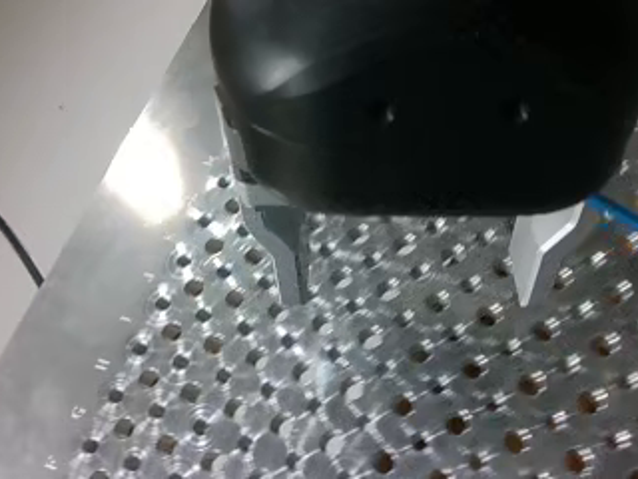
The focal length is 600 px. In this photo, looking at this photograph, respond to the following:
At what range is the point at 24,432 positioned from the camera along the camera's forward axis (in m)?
0.25

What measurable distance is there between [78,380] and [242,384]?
7.0cm

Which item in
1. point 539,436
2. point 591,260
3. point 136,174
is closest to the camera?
point 539,436

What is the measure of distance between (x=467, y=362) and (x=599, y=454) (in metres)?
0.05

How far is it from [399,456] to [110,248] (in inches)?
6.16

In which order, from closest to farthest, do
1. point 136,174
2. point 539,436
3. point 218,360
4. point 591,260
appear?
1. point 539,436
2. point 591,260
3. point 218,360
4. point 136,174

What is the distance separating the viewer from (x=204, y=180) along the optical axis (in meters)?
0.28

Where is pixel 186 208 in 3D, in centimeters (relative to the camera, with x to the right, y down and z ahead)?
(-5.9, -1.4, 27.7)

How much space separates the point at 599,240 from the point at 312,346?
115 mm

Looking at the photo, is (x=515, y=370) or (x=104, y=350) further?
(x=104, y=350)

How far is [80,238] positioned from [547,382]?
0.21 m

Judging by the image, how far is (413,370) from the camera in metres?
0.22

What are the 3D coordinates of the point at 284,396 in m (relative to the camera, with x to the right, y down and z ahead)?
(-0.013, 0.058, 0.226)

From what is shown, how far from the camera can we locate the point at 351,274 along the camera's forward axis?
0.24 m

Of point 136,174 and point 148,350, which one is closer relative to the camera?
point 148,350

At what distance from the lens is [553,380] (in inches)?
7.95

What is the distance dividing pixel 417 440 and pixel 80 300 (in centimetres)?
15.6

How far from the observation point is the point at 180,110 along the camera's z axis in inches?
11.98

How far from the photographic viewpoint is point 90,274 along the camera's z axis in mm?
274

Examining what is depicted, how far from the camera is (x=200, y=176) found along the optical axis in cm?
28.3

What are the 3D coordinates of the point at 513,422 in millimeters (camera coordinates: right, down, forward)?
(66, 62, 200)

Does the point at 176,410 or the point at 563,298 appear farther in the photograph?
the point at 176,410

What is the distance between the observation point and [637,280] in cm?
20.8
